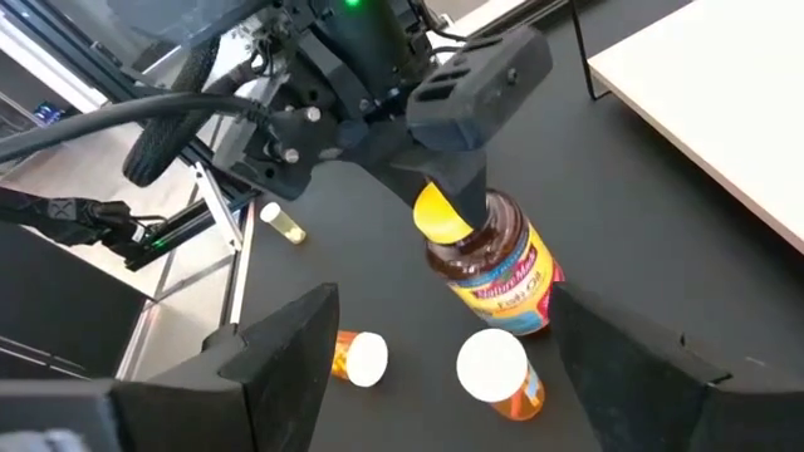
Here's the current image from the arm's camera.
> If you convert top-origin pixel y to y-up coordinates using y' = height - y, which has the smaller y', the small bottle located at <498, 268> or the white cap located at <493, 357>?
1. the white cap 2. the small bottle
1
> From the camera's view, if a tape measure were pulled out from the small bottle located at <498, 268> to reach the gripper, which way would it extend, right or left?
1. left 2. right
1
